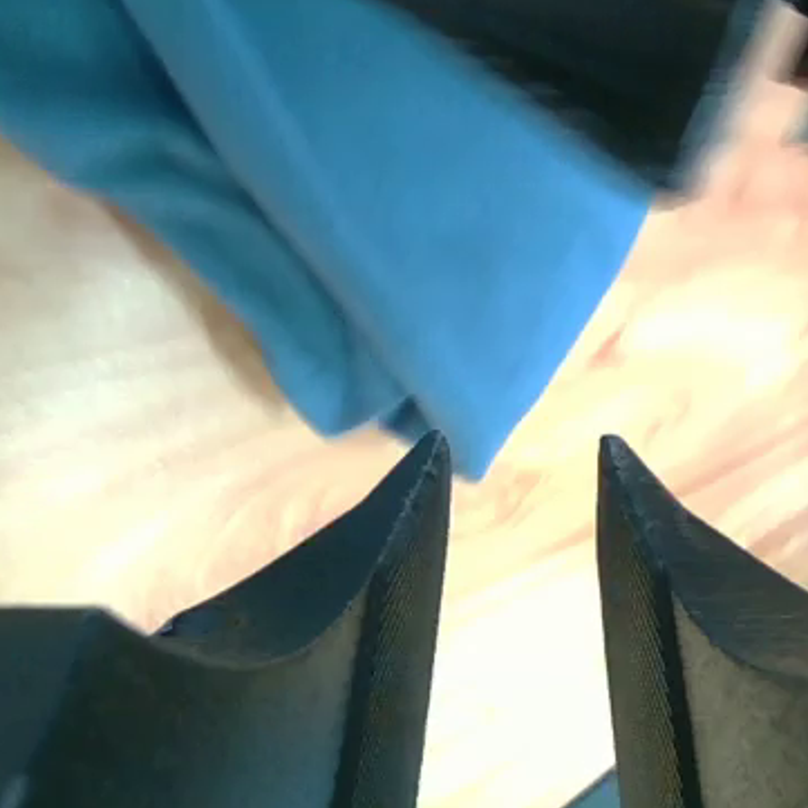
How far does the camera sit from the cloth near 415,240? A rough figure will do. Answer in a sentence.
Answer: The cloth near 415,240 sits 22 cm from the camera.
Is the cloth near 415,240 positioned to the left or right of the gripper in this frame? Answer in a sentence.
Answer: From the hand's current position, the cloth near 415,240 is to the left.
